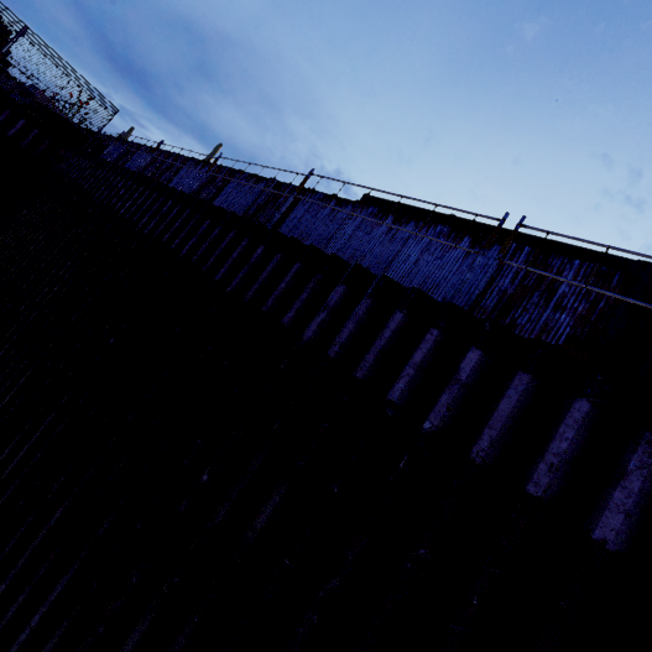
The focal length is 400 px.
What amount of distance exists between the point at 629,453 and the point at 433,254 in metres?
5.35

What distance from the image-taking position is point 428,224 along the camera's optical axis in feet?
26.6

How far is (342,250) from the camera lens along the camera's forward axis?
9143 mm

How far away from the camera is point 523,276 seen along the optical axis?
6.49 m

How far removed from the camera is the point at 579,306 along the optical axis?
5.83m

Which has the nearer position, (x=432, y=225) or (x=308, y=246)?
(x=308, y=246)

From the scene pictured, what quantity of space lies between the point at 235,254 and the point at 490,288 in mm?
4461

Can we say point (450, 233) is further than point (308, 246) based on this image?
Yes

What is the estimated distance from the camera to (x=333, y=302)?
16.9ft

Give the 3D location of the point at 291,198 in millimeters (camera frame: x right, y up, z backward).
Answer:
(-622, 2323, -7021)

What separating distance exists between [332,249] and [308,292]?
409 cm

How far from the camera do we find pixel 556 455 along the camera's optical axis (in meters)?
3.15

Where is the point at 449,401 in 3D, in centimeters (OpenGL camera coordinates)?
(119, -71, -379)

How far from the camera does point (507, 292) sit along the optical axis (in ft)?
21.4

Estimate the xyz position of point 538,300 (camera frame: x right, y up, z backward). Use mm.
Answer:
(3448, 444, -6196)

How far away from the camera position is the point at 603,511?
9.40 feet

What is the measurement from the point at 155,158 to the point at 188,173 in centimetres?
402

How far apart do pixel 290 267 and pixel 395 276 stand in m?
2.69

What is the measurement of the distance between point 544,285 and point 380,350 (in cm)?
359

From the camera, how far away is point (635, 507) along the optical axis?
2.79 metres
